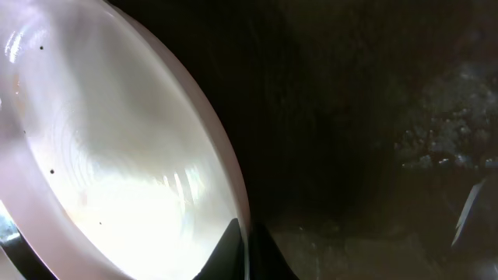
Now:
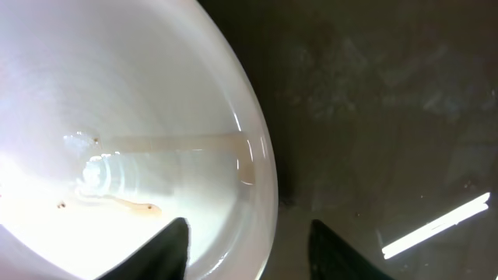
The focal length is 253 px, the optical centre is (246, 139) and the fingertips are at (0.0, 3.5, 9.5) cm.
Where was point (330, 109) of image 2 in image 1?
[426, 158]
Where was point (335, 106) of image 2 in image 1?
[434, 157]
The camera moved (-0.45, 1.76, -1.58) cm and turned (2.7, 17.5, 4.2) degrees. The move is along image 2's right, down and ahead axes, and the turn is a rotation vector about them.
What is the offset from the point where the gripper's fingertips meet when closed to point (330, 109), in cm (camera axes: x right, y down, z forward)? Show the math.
Same point in image 1: (426, 158)
Lens distortion: small
Without the rotation = (426, 158) rotated by (-2.7, -17.5, -4.2) degrees = (329, 158)
Parallax in y = 158 - 109 = 49 px
Pixels from centre = 158 - 139 = 19 px
Depth = (focal length * move down - pixels from centre * move ahead) / parallax = (253 * 1.76 - 19 * (-1.58)) / 49 = (445.28 - (-30.02)) / 49 = 475.3 / 49 = 9.7 cm
Right of the camera = (x - centre x) * depth / focal length = (330 - 246) * 9.7 / 253 = 3.2 cm
Down from the camera = (y - centre y) * depth / focal length = (109 - 139) * 9.7 / 253 = -1.2 cm
Offset = (right, down, depth) - fingertips = (3.2, -1.2, 9.7) - (0.0, 3.5, 9.5) = (3.2, -4.7, 0.2) cm
Between the fingers? no
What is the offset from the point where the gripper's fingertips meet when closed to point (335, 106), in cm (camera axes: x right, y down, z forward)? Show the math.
Same point in image 1: (434, 157)
Lens distortion: small
Without the rotation = (434, 157) rotated by (-2.7, -17.5, -4.2) degrees = (335, 156)
Parallax in y = 156 - 106 = 50 px
Pixels from centre = 156 - 139 = 17 px
Depth = (focal length * move down - pixels from centre * move ahead) / parallax = (253 * 1.76 - 17 * (-1.58)) / 50 = (445.28 - (-26.86)) / 50 = 472.14 / 50 = 9.4 cm
Right of the camera = (x - centre x) * depth / focal length = (335 - 246) * 9.4 / 253 = 3.3 cm
Down from the camera = (y - centre y) * depth / focal length = (106 - 139) * 9.4 / 253 = -1.2 cm
Offset = (right, down, depth) - fingertips = (3.3, -1.2, 9.4) - (0.0, 3.5, 9.5) = (3.3, -4.7, -0.1) cm
Between the fingers? no
